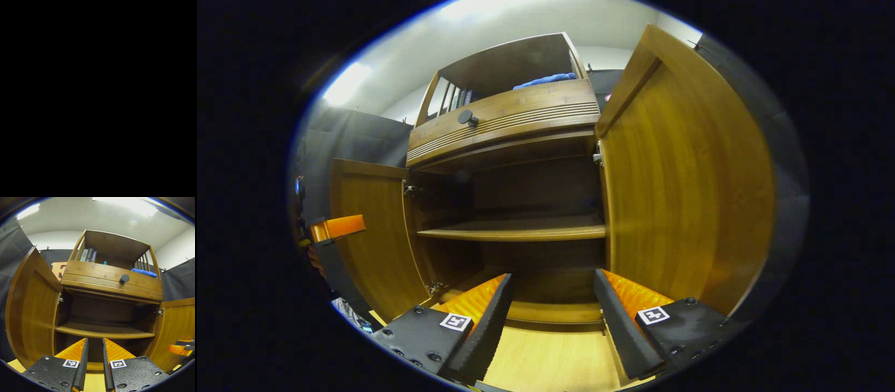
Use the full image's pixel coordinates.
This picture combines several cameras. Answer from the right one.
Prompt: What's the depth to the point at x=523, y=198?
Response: 71.6 cm

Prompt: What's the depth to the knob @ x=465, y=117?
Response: 32.6 cm

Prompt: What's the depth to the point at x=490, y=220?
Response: 67.6 cm

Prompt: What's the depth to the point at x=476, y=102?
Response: 37.0 cm

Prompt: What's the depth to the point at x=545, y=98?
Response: 33.2 cm

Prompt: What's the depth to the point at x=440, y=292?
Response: 46.4 cm

